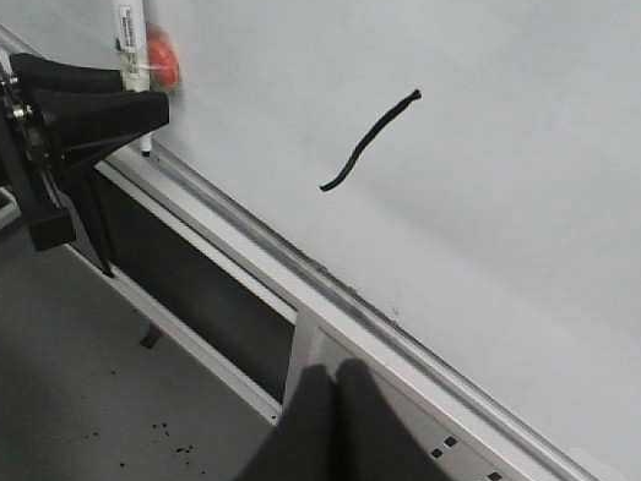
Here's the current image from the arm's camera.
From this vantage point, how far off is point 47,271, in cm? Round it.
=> 132 cm
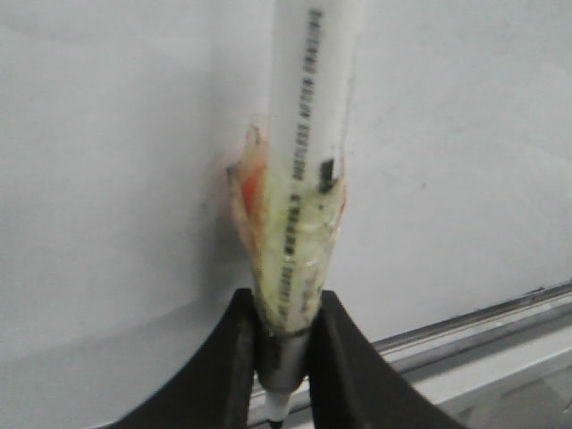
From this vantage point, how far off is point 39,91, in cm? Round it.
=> 8 cm
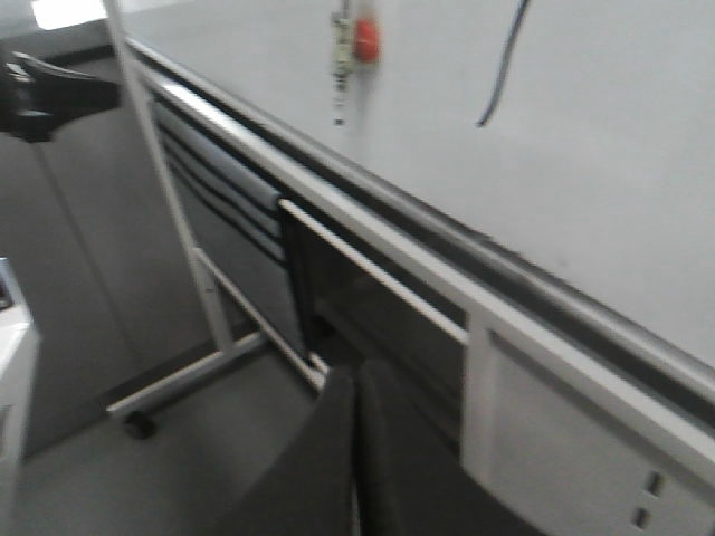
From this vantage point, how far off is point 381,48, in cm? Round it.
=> 37 cm
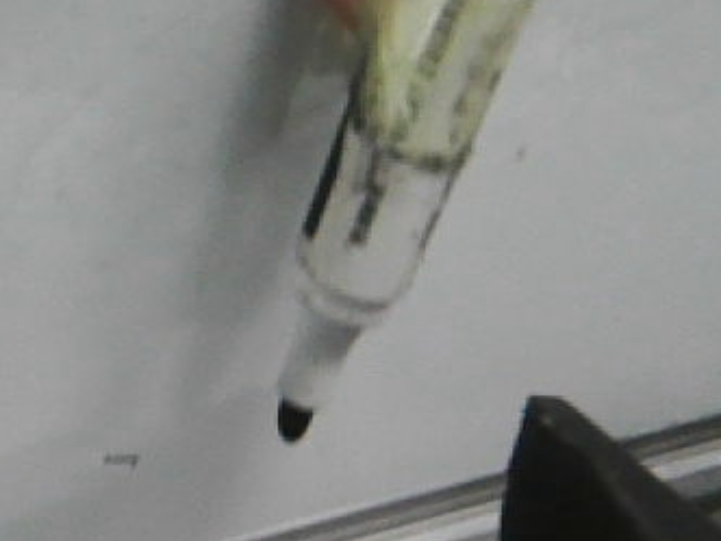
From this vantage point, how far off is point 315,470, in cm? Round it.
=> 18 cm
